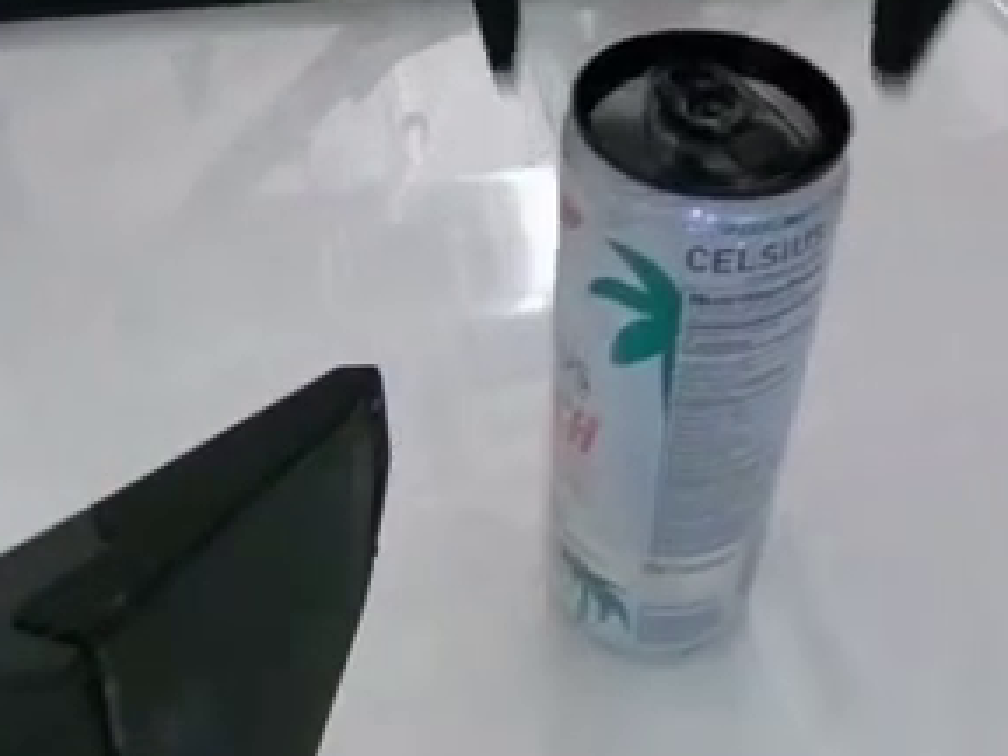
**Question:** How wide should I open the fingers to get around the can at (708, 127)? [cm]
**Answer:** approximately 5 centimeters

